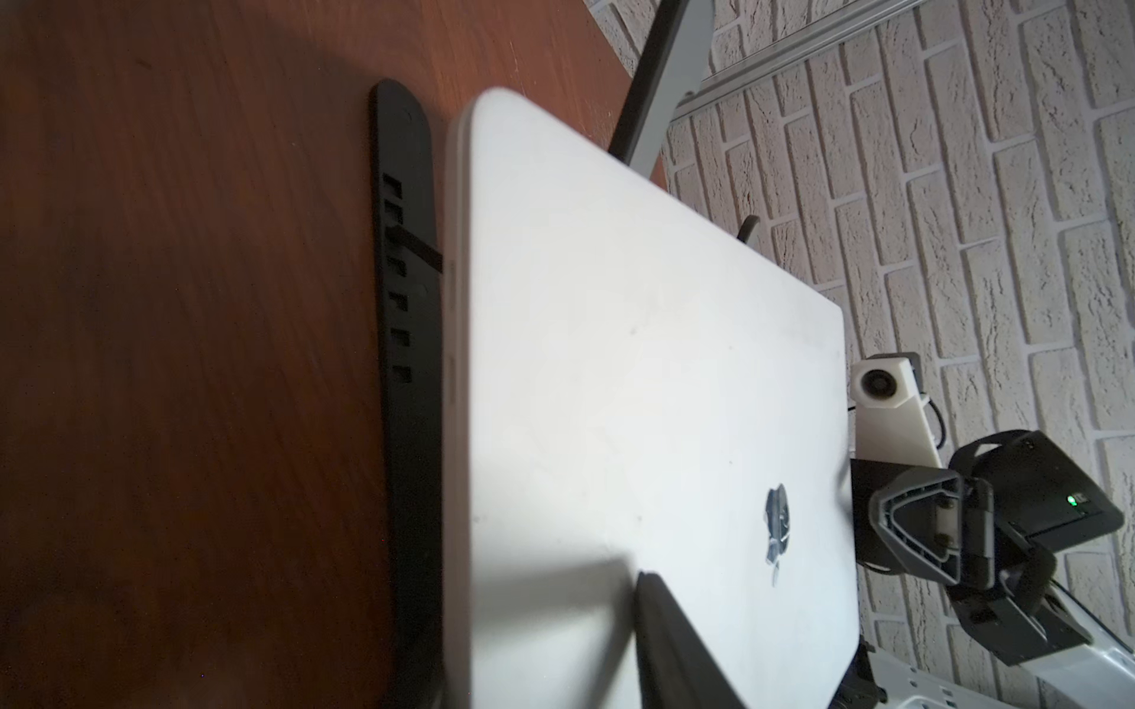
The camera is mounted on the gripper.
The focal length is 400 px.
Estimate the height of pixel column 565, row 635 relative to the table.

9.1 cm

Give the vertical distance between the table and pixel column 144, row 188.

0.0 cm

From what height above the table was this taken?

13.5 cm

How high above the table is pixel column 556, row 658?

9.0 cm

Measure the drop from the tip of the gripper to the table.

7.8 cm

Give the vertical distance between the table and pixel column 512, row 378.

9.5 cm

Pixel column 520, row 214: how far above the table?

9.9 cm

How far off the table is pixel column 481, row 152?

9.8 cm

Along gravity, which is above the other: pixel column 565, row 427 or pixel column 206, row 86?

pixel column 565, row 427

